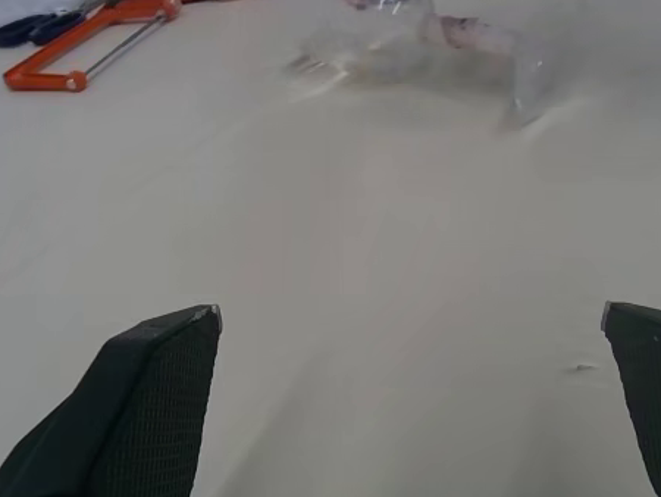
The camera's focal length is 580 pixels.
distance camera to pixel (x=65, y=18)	23.6 inches.
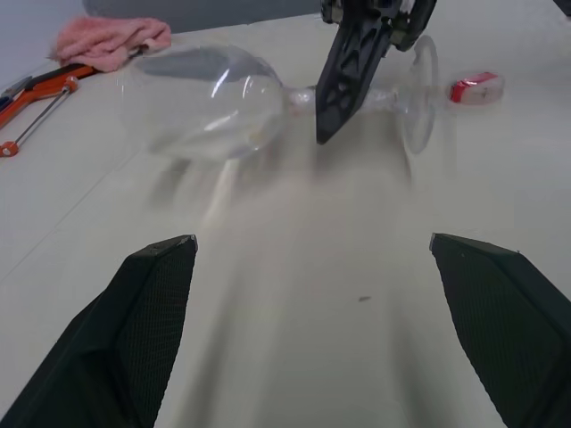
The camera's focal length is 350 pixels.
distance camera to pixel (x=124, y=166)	12.5 inches.
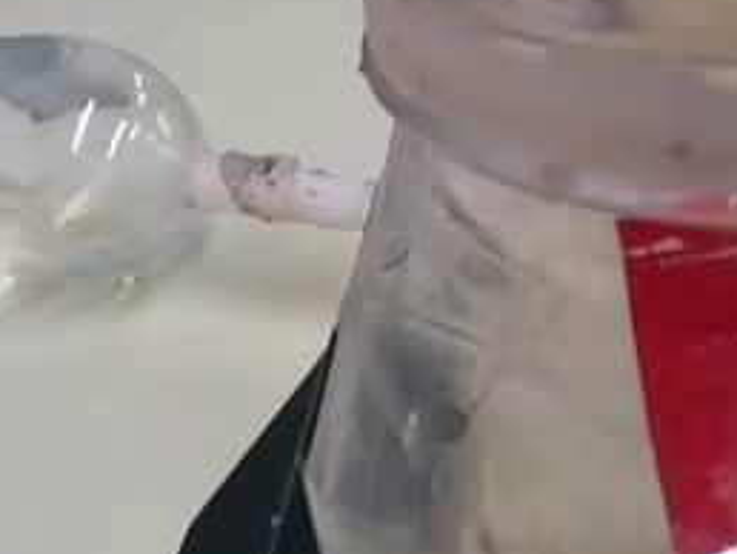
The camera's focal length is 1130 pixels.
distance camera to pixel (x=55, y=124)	13.0 inches.
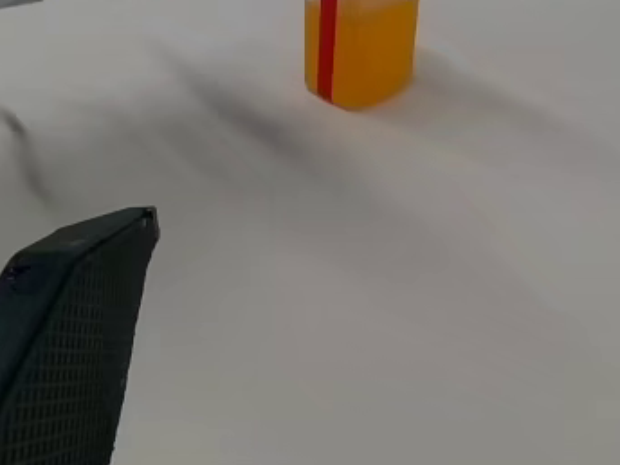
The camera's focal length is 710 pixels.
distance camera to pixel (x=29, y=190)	13.0 inches.
